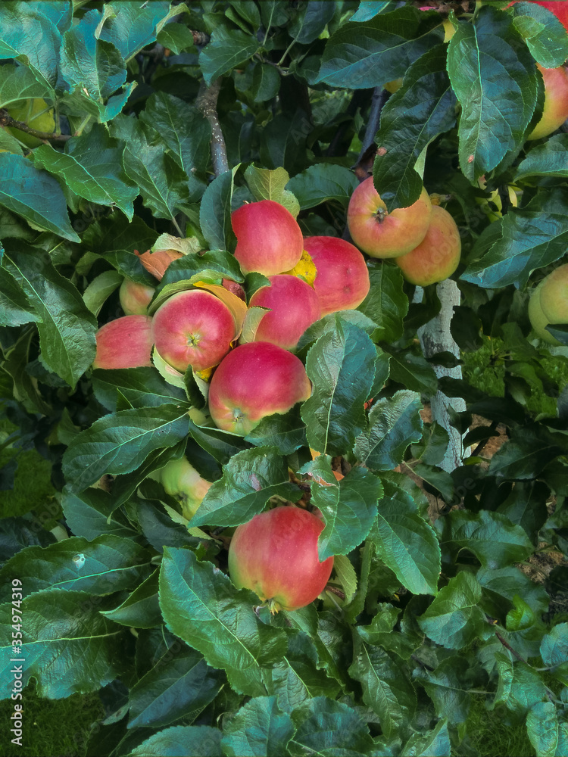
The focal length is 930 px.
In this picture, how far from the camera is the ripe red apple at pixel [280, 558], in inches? 23.5 in.
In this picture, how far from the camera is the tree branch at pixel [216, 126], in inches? 30.9 in.
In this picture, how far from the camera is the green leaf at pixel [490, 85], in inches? 24.2 in.
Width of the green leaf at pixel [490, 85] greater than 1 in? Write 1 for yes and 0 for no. 1
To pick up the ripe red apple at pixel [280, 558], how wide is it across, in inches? 2.7 in.
